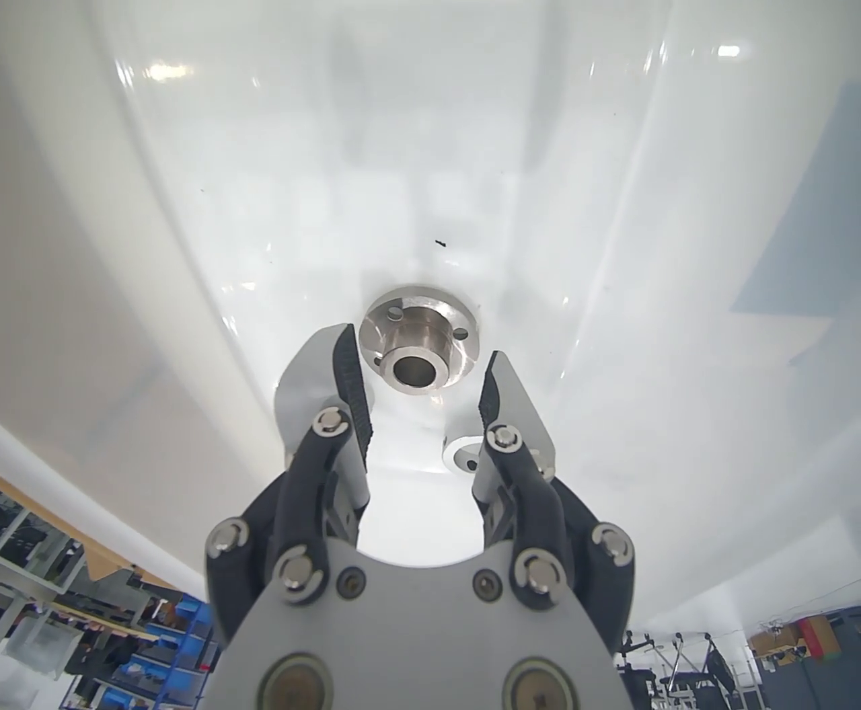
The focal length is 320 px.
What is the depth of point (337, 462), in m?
0.08
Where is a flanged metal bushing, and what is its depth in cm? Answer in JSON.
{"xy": [418, 345], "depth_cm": 12.9}
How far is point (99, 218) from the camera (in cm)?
13.3
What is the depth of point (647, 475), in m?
0.21
